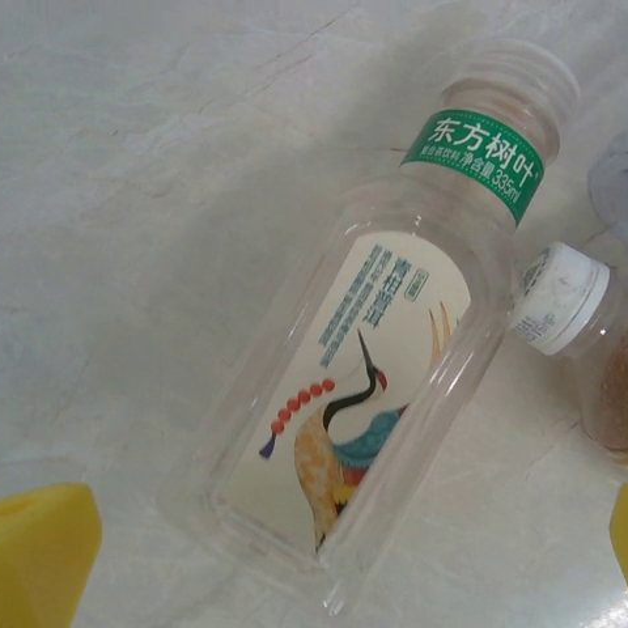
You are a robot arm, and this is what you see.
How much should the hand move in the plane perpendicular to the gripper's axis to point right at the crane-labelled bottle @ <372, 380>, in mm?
4 to the right; 6 up
